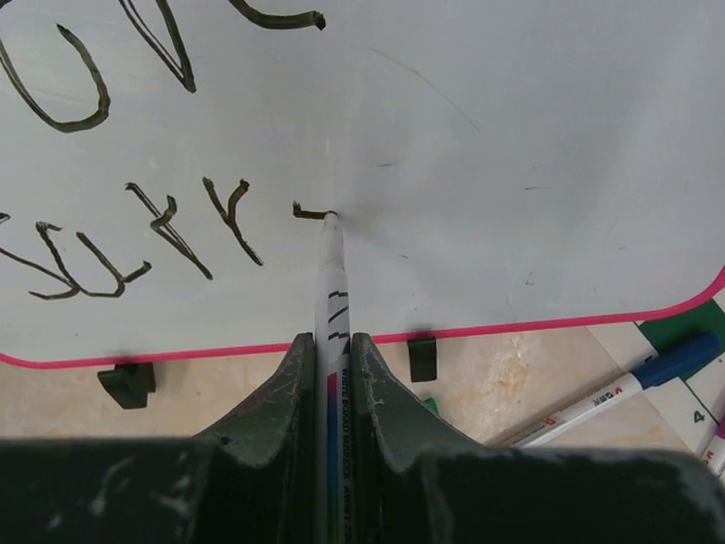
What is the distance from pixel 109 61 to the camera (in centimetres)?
13.1

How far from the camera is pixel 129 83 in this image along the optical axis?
0.447 ft

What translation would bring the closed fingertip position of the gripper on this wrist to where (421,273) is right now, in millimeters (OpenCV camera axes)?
(31, -21, 51)

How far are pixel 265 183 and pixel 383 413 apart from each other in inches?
4.08

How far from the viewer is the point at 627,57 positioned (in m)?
0.133

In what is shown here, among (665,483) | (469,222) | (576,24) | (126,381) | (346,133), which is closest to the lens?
(665,483)

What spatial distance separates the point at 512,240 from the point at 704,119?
6.9cm

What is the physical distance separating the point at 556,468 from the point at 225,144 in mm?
142

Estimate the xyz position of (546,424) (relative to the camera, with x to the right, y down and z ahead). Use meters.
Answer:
(0.095, 0.079, 0.253)

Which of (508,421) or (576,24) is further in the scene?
(508,421)

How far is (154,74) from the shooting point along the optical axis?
134 mm

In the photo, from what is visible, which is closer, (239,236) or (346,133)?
(346,133)

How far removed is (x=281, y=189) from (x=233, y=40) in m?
0.051

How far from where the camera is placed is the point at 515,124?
14.9cm

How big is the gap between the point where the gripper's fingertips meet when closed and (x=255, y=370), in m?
0.132

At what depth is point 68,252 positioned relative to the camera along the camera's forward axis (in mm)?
188

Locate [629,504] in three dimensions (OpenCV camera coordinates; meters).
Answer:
(0.017, 0.015, 0.031)

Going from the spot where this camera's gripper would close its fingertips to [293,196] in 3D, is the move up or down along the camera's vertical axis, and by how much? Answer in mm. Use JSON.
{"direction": "up", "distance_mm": 47}

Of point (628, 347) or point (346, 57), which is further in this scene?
point (628, 347)

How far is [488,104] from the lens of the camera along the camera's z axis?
5.65 inches

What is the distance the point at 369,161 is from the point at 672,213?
112mm

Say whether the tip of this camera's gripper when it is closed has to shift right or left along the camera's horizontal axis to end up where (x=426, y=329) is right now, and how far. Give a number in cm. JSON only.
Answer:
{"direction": "right", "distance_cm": 3.7}

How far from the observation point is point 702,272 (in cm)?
20.3

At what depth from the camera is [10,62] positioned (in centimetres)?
13.1

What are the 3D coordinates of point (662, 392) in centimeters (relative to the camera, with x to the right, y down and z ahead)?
(15.3, 6.2, 25.2)

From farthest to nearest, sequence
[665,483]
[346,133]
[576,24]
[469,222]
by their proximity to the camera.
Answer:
[469,222] > [346,133] > [576,24] > [665,483]

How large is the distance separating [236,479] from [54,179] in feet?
0.540
